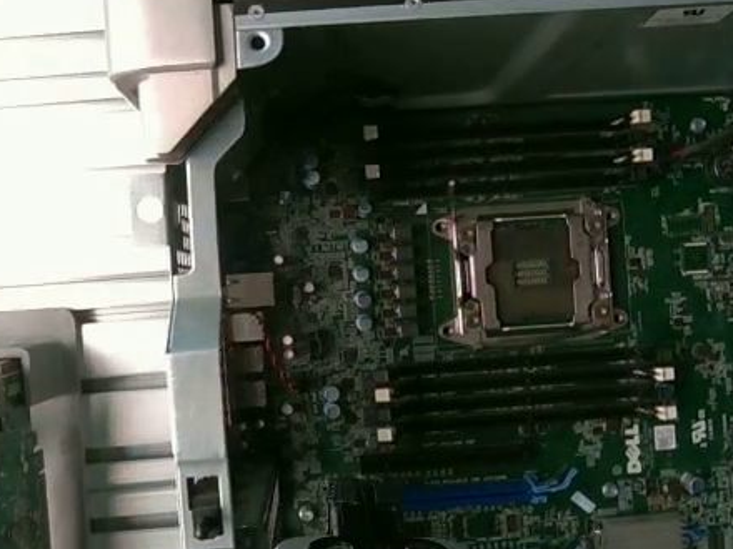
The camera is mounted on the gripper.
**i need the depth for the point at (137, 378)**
It's about 36.1 centimeters away.

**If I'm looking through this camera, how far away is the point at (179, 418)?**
It's 20.0 centimeters away.

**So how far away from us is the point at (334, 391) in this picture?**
About 34.7 centimeters.

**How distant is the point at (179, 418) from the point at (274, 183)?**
The distance is about 18.1 centimeters.

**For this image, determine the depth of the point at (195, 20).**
Close to 20.3 centimeters.

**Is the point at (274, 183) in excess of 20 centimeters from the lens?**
Yes

